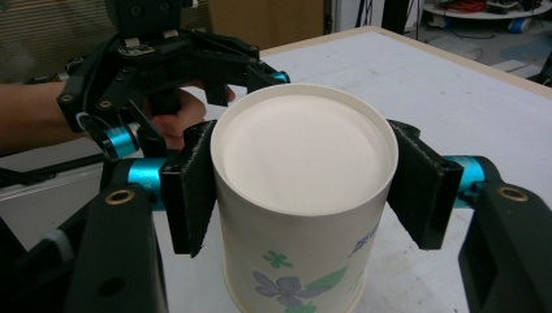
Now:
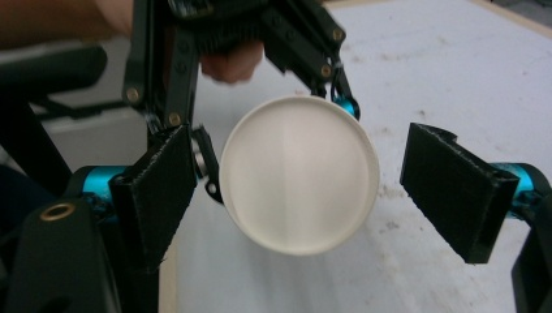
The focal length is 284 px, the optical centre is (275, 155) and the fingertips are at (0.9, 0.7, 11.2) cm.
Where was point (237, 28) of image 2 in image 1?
[175, 65]
